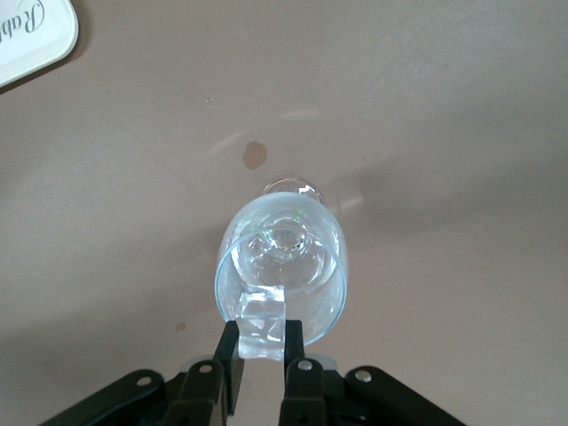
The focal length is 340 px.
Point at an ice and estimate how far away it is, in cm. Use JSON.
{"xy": [261, 319], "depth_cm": 15.2}
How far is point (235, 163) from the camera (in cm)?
34.5
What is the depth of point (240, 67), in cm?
32.7
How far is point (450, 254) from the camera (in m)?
0.356
